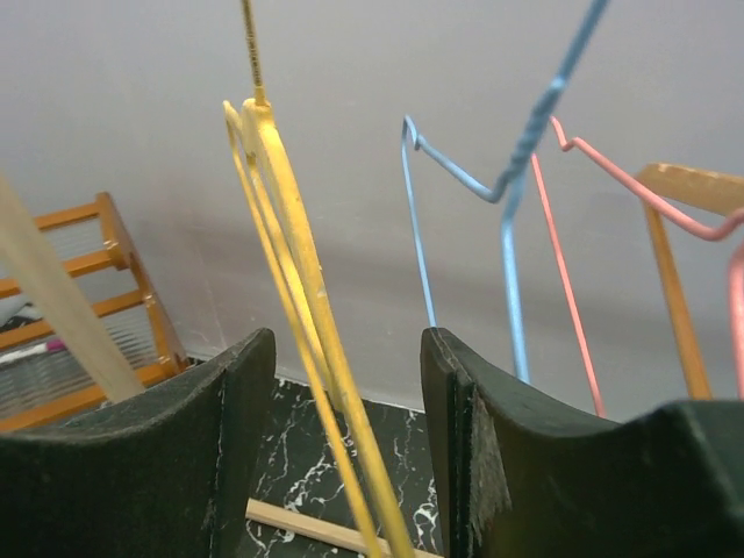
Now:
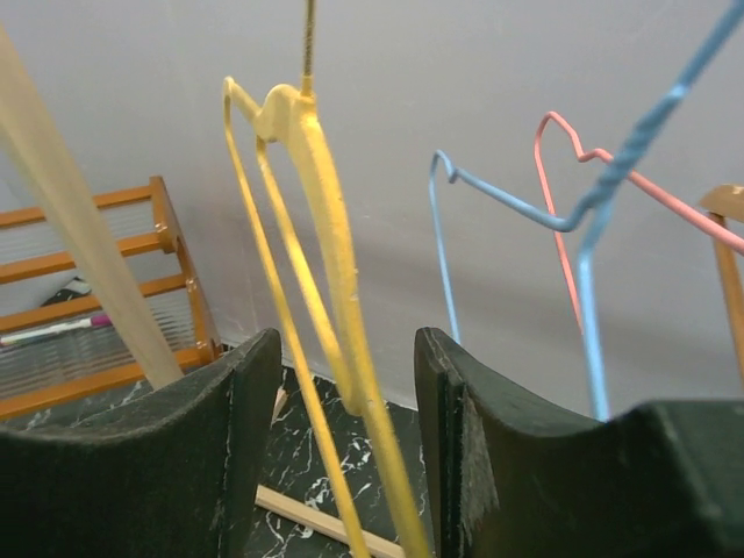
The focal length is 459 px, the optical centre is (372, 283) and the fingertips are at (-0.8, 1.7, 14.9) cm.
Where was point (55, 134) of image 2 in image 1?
out of view
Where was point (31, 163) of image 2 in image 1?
out of view
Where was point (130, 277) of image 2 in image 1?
[82, 297]
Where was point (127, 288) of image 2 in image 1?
[79, 309]
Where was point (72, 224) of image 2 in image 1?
[14, 248]
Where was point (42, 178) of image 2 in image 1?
out of view
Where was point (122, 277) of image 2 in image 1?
[73, 298]
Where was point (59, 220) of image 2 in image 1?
[0, 245]
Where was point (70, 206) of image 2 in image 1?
[11, 229]
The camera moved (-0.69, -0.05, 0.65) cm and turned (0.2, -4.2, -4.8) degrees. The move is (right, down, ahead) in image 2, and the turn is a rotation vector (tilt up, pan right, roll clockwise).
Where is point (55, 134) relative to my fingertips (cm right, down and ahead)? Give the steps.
Match in image 1: out of view, so can't triangulate
Depth ≈ 23.3 cm
Right of the camera ≈ -16.4 cm
Down from the camera ≈ -7.7 cm
From the fingertips = (right, down, depth) - fingertips = (-16.4, -7.7, 23.3) - (-0.8, 1.7, 14.9) = (-15.6, -9.4, 8.4) cm
Between the fingers? no
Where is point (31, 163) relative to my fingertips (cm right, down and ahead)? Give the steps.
Match in image 1: out of view, so can't triangulate
Depth ≈ 22.5 cm
Right of the camera ≈ -17.0 cm
Down from the camera ≈ -6.0 cm
From the fingertips = (right, down, depth) - fingertips = (-17.0, -6.0, 22.5) - (-0.8, 1.7, 14.9) = (-16.2, -7.7, 7.6) cm
Between the fingers? no
